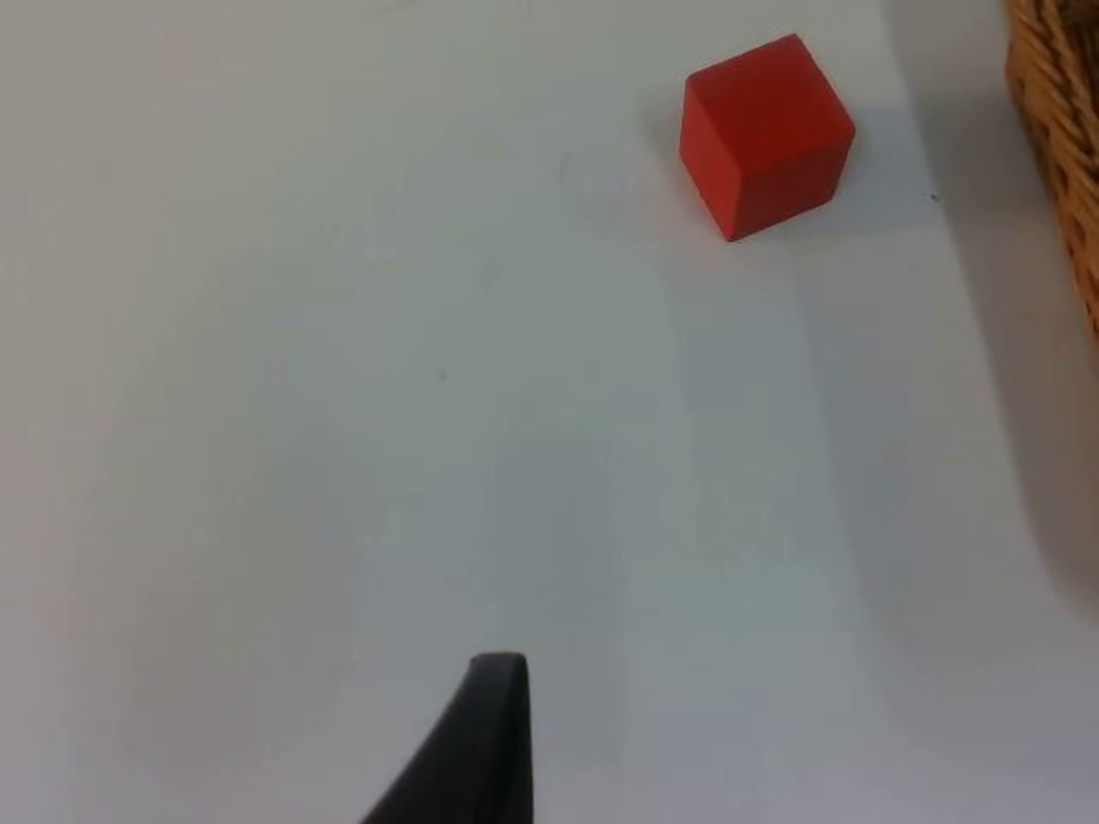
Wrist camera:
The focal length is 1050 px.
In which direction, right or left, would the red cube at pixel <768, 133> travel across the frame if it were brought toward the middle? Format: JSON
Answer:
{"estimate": "left"}
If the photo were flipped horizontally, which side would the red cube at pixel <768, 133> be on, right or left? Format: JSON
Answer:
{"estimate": "left"}
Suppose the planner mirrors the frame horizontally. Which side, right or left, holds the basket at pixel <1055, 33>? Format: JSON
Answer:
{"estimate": "left"}
